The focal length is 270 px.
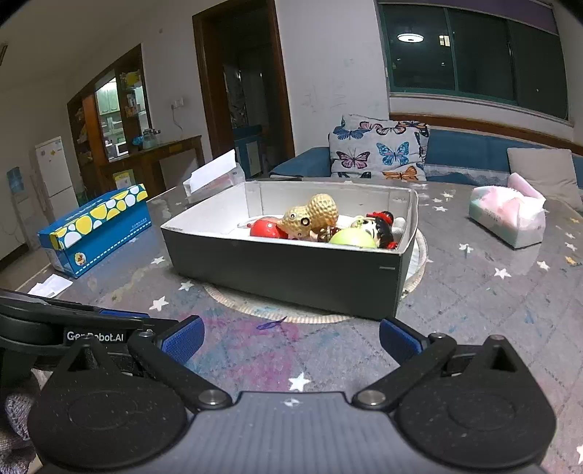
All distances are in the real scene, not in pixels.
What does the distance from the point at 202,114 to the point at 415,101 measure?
1.991 meters

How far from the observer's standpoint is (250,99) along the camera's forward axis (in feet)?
11.564

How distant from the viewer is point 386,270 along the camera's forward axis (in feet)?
0.673

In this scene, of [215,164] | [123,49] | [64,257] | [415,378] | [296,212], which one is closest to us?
[415,378]

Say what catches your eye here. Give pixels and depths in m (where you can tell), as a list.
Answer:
- peanut-shaped toy [310,215]: 0.307 m
- red ball [268,230]
- pink tissue pack [510,215]: 0.287 m
- paper slip [51,286]
- green ball [352,239]

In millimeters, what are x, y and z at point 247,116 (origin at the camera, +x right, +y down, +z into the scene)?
(-673, -2044, 3662)

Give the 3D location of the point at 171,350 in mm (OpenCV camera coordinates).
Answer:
(-47, 38, 93)

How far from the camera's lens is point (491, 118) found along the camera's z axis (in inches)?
67.03

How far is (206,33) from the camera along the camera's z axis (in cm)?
187.4

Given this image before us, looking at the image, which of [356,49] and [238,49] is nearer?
[356,49]

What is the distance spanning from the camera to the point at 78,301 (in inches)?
12.17

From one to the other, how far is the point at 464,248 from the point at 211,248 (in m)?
0.323

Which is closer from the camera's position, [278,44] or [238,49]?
[278,44]

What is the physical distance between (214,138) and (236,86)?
1.592m

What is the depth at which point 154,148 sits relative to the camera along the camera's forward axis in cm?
197.8

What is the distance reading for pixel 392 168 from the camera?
1499mm

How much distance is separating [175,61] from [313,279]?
9.622 ft

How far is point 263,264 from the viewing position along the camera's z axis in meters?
0.256
